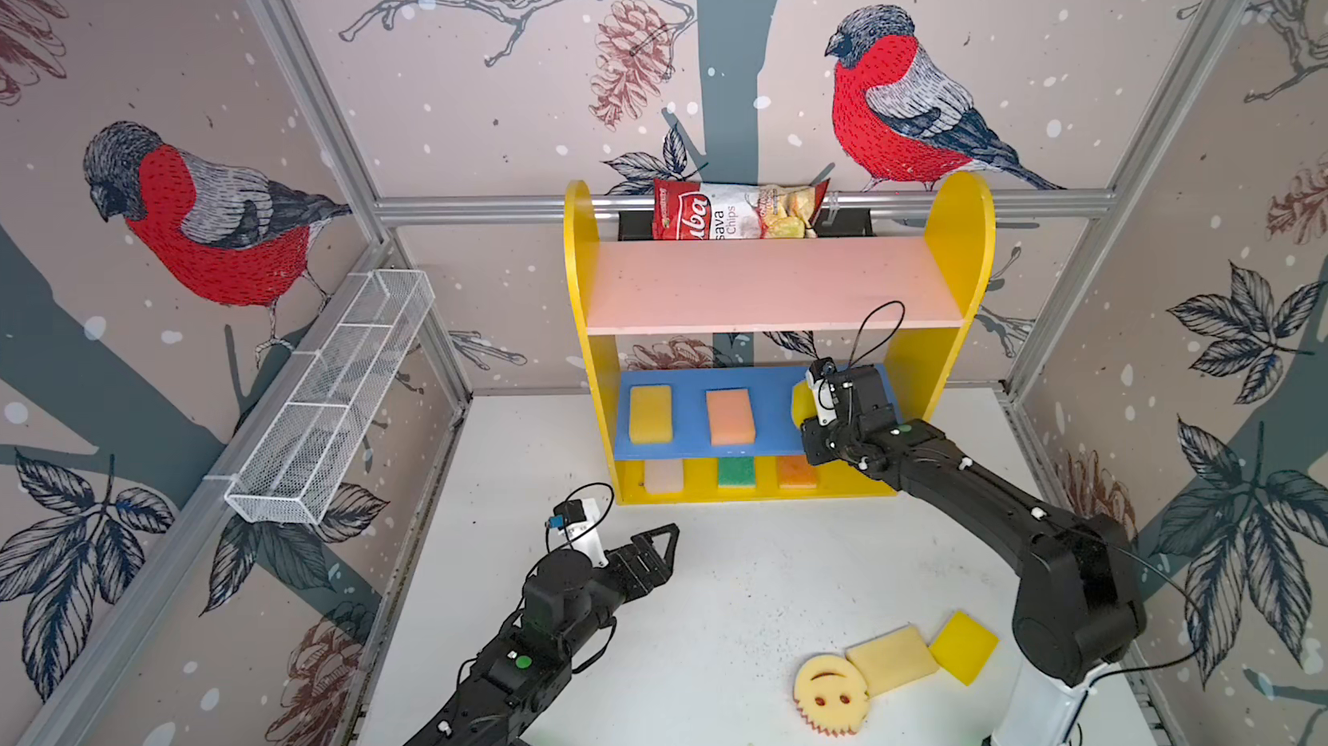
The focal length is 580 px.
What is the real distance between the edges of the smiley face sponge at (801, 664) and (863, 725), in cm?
11.1
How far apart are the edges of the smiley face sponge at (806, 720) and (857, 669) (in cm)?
10.2
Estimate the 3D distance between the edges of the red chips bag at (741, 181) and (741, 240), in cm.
8.3
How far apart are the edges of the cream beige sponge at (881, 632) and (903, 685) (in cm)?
7.7
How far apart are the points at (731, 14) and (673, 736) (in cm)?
98.7
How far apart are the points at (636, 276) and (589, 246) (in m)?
0.103
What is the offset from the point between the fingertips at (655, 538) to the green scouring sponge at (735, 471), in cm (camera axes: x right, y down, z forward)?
12.1, -7.5, 27.4
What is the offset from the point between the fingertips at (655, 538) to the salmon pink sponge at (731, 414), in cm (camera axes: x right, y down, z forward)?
11.0, -17.6, 17.4
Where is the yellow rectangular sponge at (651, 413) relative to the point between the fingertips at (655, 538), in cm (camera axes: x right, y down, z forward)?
-2.4, -17.8, 18.3
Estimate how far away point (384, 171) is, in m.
0.916
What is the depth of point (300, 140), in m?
0.830
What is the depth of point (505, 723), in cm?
54.2
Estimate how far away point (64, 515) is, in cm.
51.9
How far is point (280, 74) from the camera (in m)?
0.773
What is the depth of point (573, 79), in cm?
83.0
